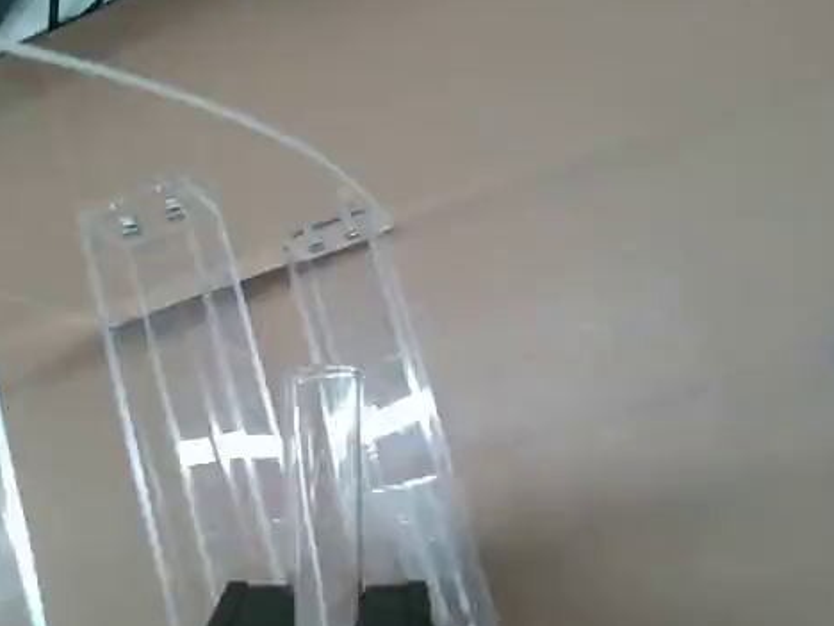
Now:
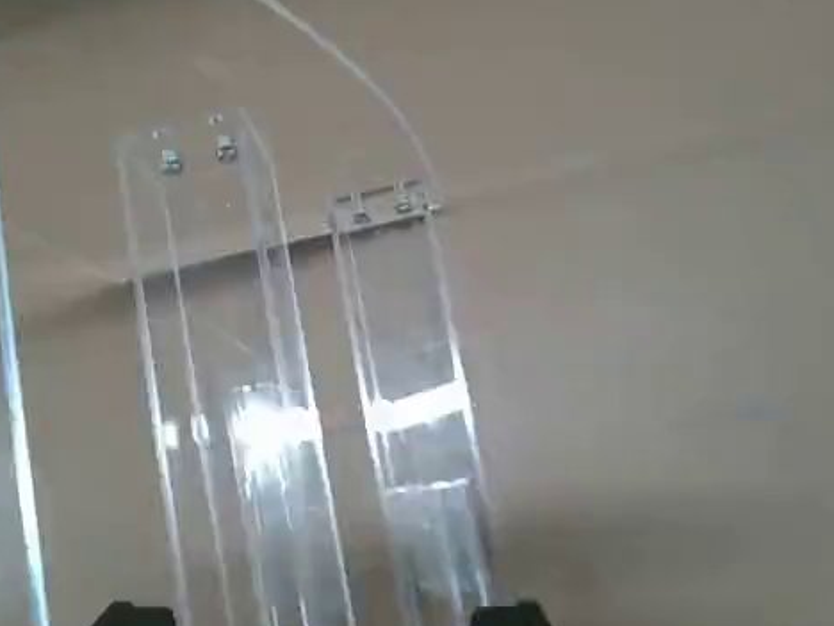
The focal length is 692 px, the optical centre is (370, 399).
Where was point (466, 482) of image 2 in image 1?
[433, 479]
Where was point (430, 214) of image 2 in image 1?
[379, 237]
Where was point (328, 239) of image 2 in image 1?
[286, 270]
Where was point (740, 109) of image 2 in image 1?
[656, 109]
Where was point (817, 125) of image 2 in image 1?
[728, 116]
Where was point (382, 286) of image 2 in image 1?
[341, 307]
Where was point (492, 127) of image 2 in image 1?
[429, 150]
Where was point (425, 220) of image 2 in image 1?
[369, 245]
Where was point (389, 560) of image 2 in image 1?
[370, 556]
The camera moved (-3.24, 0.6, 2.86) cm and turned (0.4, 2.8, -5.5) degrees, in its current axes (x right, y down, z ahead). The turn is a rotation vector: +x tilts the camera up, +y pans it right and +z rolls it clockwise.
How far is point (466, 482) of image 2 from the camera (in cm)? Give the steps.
Same point in image 1: (433, 479)
Lens distortion: small
Corrected for the turn = (433, 479) rotated by (-0.4, -2.8, 5.5) degrees = (391, 488)
Disparity in x = 391 - 466 = -75 px
Pixels from centre = 391 - 370 = 21 px
Depth = (focal length * move right - pixels from centre * move ahead) / disparity = (692 * (-3.24) - 21 * 2.86) / (-75) = (-2242.08 - 60.06) / (-75) = -2302.14 / (-75) = 30.7 cm
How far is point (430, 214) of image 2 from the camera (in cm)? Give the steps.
Same point in image 1: (379, 237)
Lens distortion: small
Corrected for the turn = (379, 237) rotated by (-0.4, -2.8, 5.5) degrees = (360, 242)
Disparity in x = 360 - 430 = -70 px
Pixels from centre = 360 - 370 = -10 px
Depth = (focal length * move right - pixels from centre * move ahead) / disparity = (692 * (-3.24) - (-10) * 2.86) / (-70) = (-2242.08 - (-28.6)) / (-70) = -2213.48 / (-70) = 31.6 cm
